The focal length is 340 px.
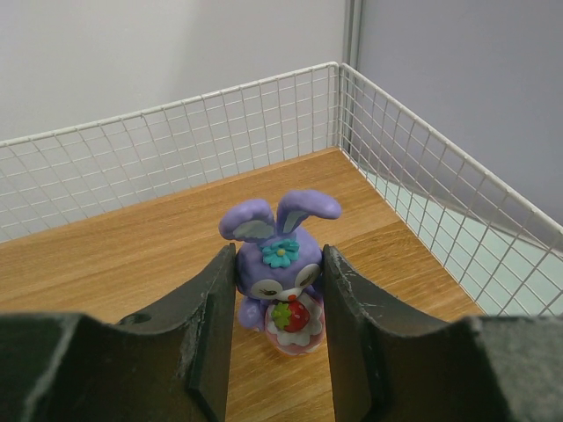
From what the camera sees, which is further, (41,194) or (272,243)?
(41,194)

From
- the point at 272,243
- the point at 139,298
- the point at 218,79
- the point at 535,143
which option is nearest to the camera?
the point at 272,243

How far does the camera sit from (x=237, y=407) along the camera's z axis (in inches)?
6.13

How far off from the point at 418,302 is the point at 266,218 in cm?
12.2

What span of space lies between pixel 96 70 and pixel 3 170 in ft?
0.487

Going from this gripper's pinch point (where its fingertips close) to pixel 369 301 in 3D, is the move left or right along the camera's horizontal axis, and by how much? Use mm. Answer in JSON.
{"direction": "right", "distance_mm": 23}

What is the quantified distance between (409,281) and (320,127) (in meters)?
0.719

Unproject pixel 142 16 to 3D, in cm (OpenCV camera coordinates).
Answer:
(-17.1, -23.7, 40.8)

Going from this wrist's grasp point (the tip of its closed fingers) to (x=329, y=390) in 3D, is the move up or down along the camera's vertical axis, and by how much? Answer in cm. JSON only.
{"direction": "down", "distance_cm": 6.5}

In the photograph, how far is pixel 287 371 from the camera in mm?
166

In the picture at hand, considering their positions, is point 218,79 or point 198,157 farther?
point 198,157

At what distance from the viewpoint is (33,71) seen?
35.3 centimetres

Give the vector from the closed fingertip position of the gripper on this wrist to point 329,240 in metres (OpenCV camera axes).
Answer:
(0.031, -0.001, 0.071)

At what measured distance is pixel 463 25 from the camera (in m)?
0.615

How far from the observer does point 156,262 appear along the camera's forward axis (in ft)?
0.711

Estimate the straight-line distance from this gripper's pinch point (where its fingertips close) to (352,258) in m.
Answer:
0.075

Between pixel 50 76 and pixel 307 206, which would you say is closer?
pixel 307 206

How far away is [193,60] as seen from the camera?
0.493 m

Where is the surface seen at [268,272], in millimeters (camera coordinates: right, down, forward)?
(-6, 21, 126)

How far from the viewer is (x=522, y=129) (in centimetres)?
65.2

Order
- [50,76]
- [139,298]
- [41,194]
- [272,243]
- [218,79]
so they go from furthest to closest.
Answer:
[218,79]
[41,194]
[50,76]
[139,298]
[272,243]

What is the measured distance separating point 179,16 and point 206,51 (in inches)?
2.54

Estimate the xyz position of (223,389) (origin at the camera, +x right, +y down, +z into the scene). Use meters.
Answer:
(-0.019, 0.054, 0.105)

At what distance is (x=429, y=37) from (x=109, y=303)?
0.722m

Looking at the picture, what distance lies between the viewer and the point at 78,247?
0.751 ft

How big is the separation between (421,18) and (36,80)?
64.6 cm

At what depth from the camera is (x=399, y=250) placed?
212 mm
